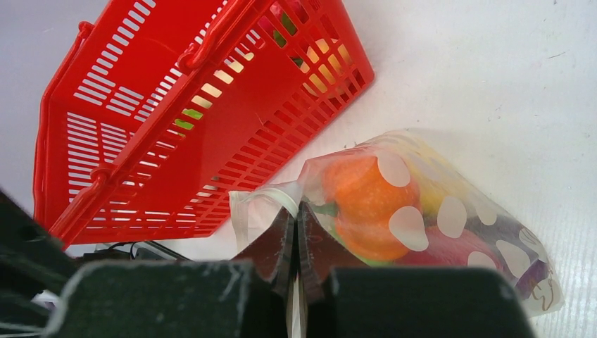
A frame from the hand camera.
camera to the point at (x=165, y=208) distance pls 39.1 cm
Is the camera more than 27 cm away from the point at (x=100, y=101)? Reply YES or NO. YES
Estimate how far from the lens the point at (x=492, y=182) is. 31.5 cm
The point at (x=455, y=167) — depth? 33.9 cm
Give me the depth of the point at (x=363, y=138). 41.4 cm
Estimate depth: the point at (x=548, y=66). 31.4 cm
Give the depth of the point at (x=98, y=236) relative to the camera. 36.7 cm
